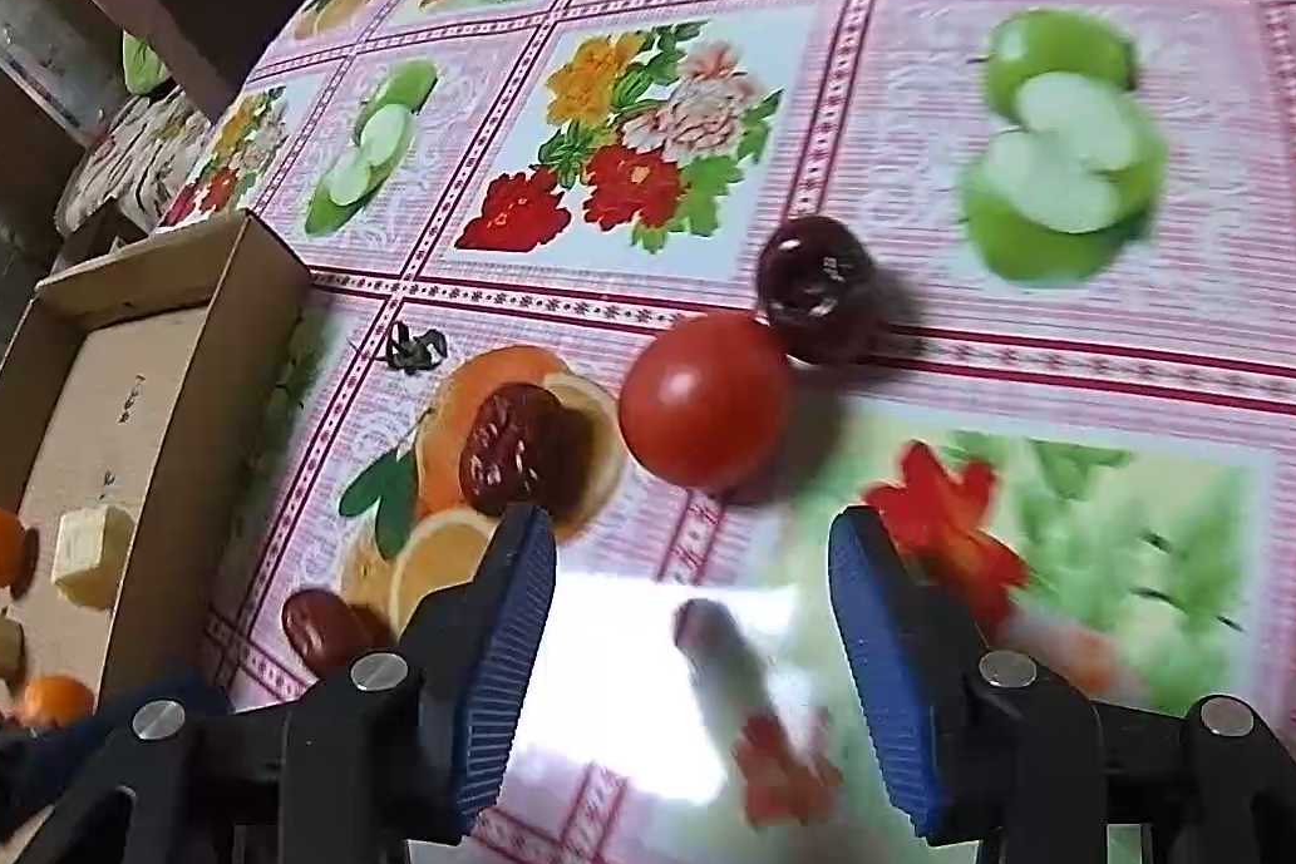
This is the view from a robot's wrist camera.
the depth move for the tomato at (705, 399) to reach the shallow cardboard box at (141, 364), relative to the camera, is farther
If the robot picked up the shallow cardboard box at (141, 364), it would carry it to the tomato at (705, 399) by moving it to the right in the frame.
